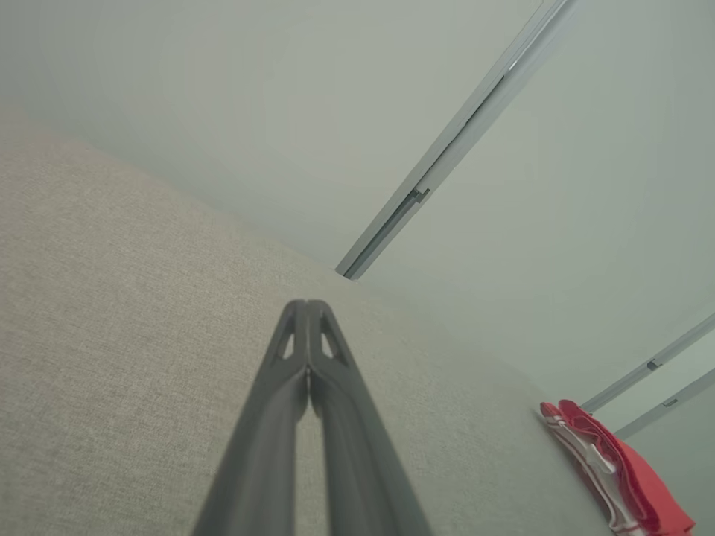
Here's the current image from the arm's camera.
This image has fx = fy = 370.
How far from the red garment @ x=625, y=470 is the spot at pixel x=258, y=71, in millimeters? 779 mm
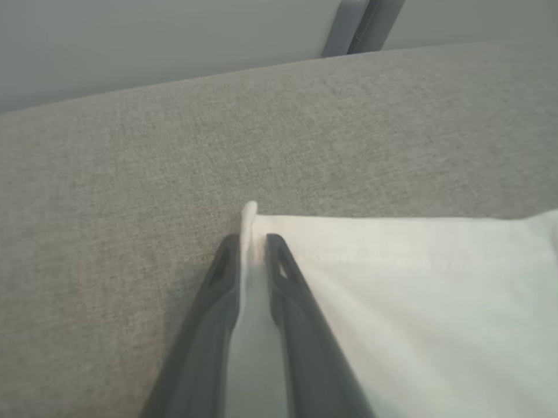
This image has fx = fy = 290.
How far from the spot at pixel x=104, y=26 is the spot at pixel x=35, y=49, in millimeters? 82 mm
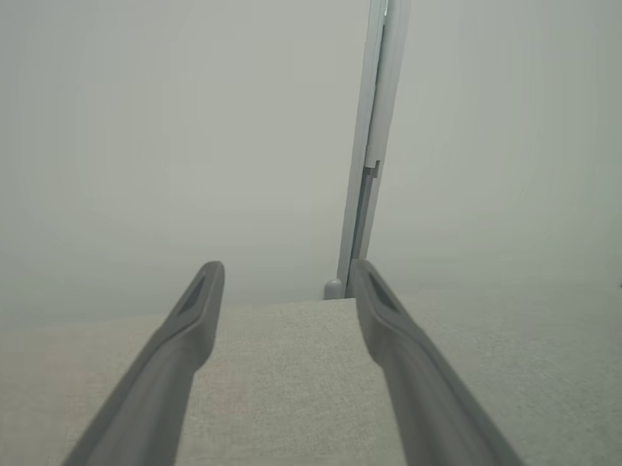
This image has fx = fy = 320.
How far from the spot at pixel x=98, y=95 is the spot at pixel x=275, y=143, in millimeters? 289 mm
